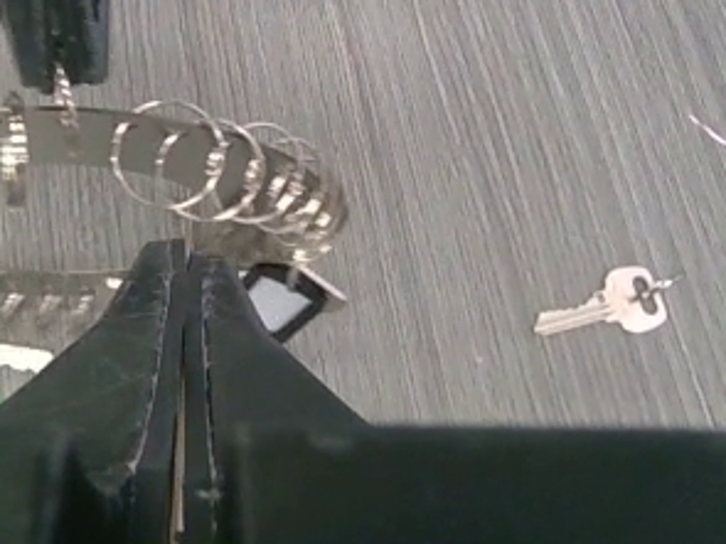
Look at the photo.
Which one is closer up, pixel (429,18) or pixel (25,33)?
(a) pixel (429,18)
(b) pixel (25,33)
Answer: b
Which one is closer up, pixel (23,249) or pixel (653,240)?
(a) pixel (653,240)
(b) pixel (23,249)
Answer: b
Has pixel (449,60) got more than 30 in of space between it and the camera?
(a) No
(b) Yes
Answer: a
